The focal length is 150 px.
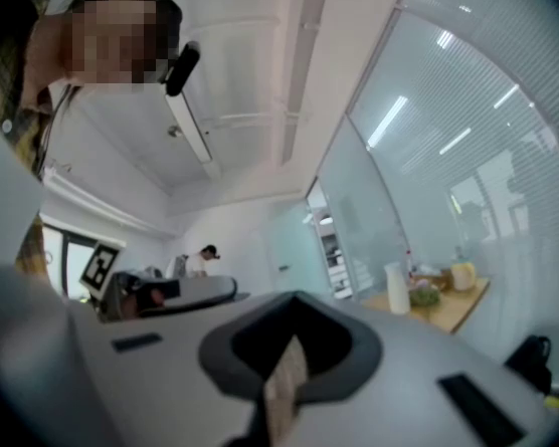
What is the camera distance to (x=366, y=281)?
4.804 ft

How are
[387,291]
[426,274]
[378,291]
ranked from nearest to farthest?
[426,274] → [387,291] → [378,291]

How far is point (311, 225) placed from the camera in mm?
2956

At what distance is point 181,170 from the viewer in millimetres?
2940

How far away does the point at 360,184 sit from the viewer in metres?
1.332

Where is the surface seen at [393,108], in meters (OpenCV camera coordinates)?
(0.786, -0.810, 0.728)

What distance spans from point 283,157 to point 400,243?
309.3 centimetres

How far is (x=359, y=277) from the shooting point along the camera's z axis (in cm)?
159.6

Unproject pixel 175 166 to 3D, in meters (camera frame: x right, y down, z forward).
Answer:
(-2.226, -1.193, 2.791)

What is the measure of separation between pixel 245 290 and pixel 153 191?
2813mm

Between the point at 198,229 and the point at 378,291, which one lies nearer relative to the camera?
the point at 378,291

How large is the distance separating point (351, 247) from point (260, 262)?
1.657m

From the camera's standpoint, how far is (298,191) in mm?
3259

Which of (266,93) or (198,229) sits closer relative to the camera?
(266,93)

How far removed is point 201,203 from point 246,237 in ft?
4.360

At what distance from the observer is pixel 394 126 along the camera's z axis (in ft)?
2.545

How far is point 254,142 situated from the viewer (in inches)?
112.29

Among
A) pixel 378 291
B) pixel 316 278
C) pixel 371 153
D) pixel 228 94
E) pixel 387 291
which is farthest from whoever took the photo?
pixel 316 278

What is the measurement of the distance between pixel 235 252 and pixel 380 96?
295.8cm

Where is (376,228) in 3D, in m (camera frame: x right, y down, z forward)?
(0.877, 0.050, 1.212)

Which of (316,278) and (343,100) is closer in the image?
(343,100)

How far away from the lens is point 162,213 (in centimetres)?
290.0

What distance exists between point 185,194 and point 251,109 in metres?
2.353
